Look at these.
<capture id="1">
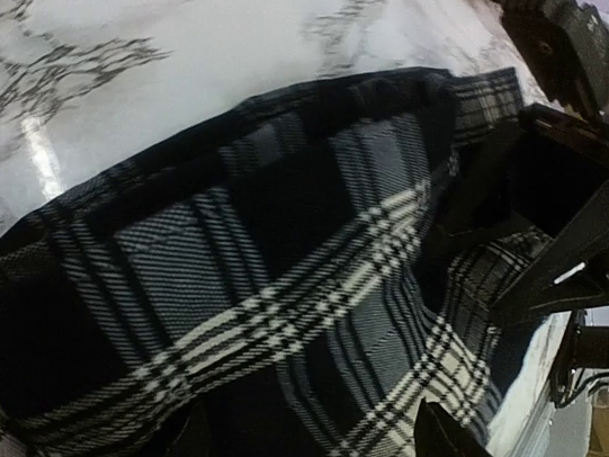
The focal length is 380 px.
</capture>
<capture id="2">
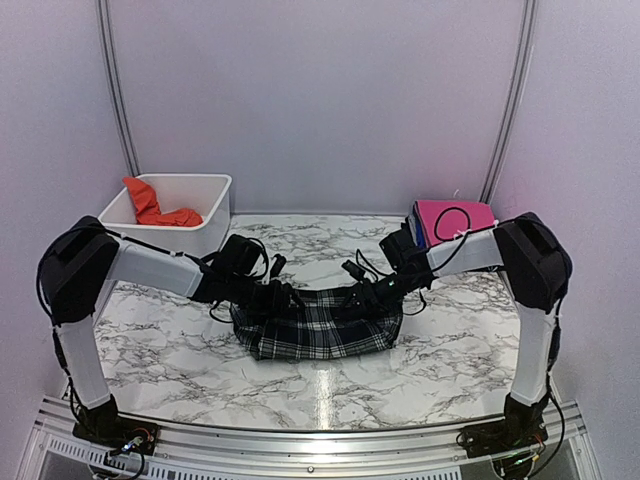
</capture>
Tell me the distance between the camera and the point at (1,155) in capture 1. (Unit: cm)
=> 8.9 cm.
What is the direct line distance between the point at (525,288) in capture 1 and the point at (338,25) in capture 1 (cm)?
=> 16.1 cm.
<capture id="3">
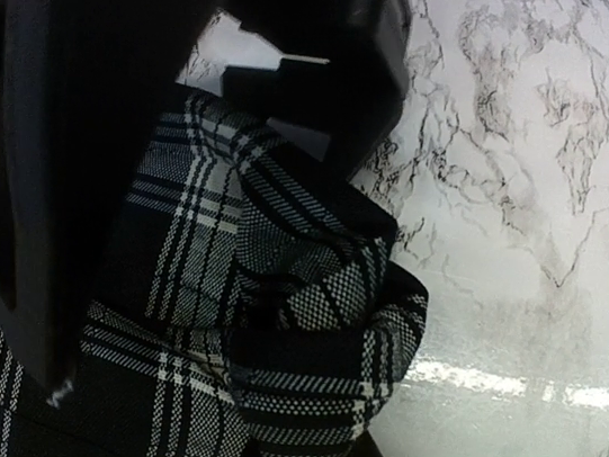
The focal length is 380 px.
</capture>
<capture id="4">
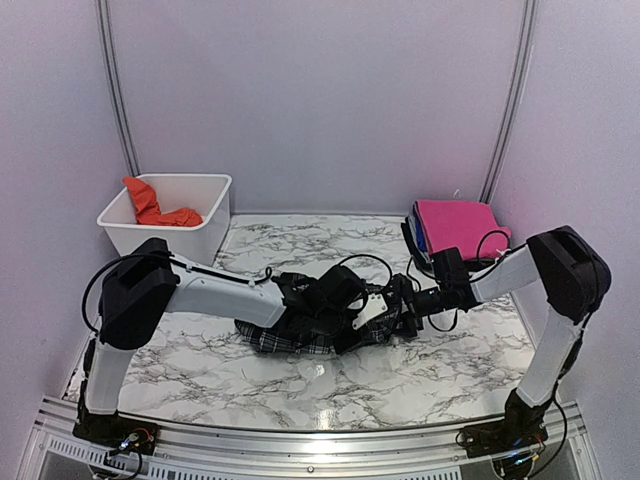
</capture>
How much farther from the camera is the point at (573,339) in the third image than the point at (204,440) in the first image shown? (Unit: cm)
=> 2.4 cm.
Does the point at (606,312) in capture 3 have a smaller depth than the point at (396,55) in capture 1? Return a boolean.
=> True
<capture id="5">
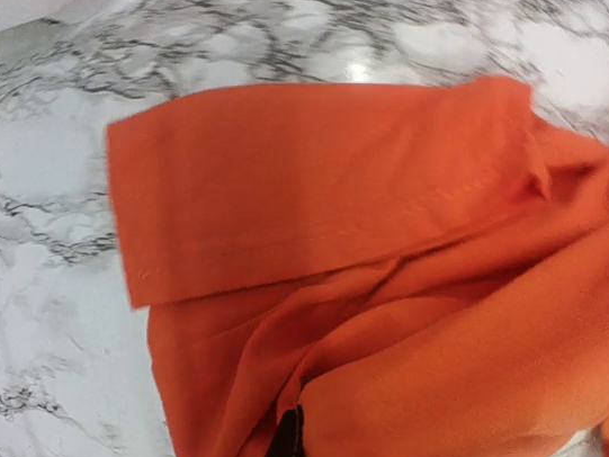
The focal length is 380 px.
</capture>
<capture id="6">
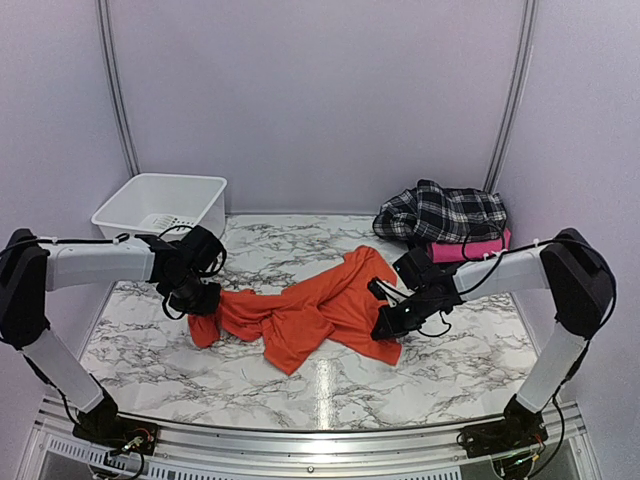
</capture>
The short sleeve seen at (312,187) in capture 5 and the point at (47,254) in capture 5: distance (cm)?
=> 12.3 cm.
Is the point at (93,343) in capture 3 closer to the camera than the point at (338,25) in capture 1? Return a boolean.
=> True
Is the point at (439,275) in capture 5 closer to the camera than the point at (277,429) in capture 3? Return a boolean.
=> False
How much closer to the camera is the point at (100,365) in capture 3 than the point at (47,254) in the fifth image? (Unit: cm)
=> 3.0 cm.
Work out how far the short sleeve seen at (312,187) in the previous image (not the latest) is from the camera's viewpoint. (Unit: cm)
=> 13.1 cm.
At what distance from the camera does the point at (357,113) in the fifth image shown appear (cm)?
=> 13.0 cm.
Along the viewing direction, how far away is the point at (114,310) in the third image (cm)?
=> 12.0 cm.
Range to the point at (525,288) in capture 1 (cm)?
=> 13.1 cm.
